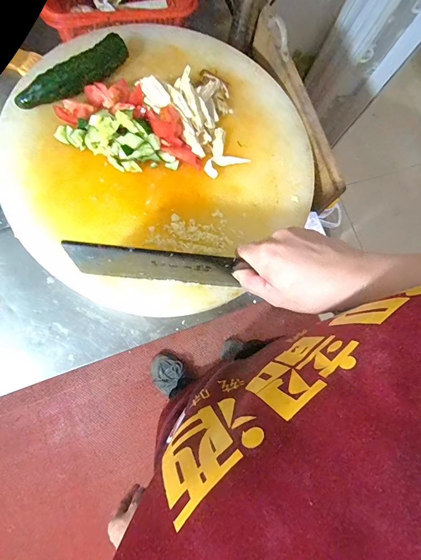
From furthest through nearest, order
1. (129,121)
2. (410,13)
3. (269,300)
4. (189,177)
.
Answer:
(410,13)
(189,177)
(129,121)
(269,300)

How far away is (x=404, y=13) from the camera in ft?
2.416

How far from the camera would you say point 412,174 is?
1641 mm

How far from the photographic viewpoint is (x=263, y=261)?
0.282m

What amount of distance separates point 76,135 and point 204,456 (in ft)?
1.255

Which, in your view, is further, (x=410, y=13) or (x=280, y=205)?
(x=410, y=13)

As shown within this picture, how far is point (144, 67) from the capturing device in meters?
0.438

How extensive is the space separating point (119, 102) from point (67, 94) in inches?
2.69

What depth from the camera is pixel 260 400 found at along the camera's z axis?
7.39 inches

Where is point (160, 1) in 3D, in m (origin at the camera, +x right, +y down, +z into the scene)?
(-0.083, -0.463, 0.529)

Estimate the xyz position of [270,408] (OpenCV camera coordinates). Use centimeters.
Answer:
(3.3, 7.0, 17.4)

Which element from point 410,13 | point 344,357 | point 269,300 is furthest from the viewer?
point 410,13

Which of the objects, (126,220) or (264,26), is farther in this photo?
(264,26)

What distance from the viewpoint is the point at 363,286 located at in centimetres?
25.8

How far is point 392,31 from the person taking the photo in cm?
78.1

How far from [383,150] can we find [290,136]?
1549 millimetres

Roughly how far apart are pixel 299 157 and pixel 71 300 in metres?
0.378

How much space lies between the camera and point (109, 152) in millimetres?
409

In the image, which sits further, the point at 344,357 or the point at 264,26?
the point at 264,26

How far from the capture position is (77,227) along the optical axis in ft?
1.271

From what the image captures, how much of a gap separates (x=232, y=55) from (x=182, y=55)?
75 millimetres

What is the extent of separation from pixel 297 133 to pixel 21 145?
369 mm

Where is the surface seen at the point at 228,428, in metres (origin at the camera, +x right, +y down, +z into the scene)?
(0.011, 0.085, 0.182)
